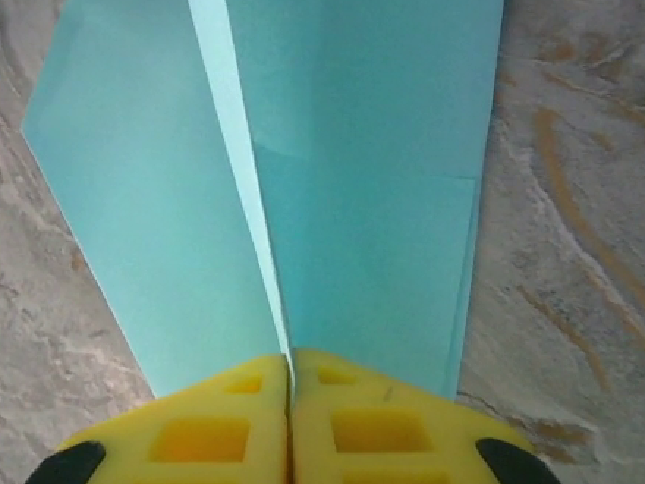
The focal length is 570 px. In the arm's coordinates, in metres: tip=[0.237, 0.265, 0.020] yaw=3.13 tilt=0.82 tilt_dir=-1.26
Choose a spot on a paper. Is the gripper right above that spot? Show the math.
Paper: at (312, 104)
Spot straight below the gripper: (299, 379)
Offset right in the picture ≈ 0.004 m
Offset up in the picture ≈ 0.049 m
Picture right, in the arm's axes = (cos(yaw), sin(yaw)) = (cos(3.13), sin(3.13)) = (-1.000, 0.012)
Picture up, in the arm's axes = (-sin(yaw), cos(yaw)) = (-0.012, -1.000)
Move = offset right · picture right + offset up · picture up = 0.004 · (-1.000, 0.012) + 0.049 · (-0.012, -1.000) = (-0.005, -0.049) m
Goal = tip + move = (0.237, 0.265) + (-0.005, -0.049) = (0.232, 0.216) m
Length of the move = √((-0.005)² + (-0.049)²) = 0.049 m
Lined up (within 0.02 m)? 0.049 ≥ 0.02, so no
